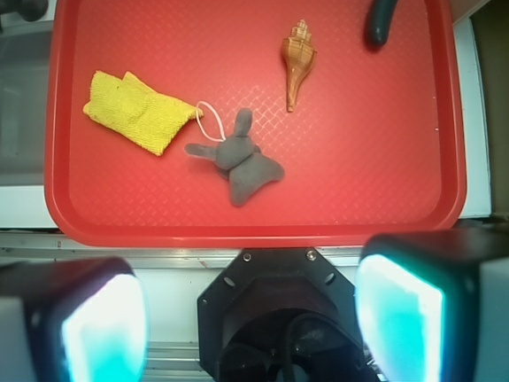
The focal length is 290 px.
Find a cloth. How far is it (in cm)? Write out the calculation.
Position in the image: (139, 112)
Endpoints: (90, 86), (178, 132)
Apparent span = √((178 − 90)² + (132 − 86)²) = 99 px
Real span ≈ 9.5 cm
Distance from the camera = focal length × real span ÷ apparent span = 290 × 9.5 ÷ 99 = 27.8 cm
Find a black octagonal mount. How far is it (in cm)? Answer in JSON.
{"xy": [278, 298], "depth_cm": 22.3}
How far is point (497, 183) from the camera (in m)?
0.29
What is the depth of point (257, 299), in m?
0.23
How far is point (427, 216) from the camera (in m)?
0.29
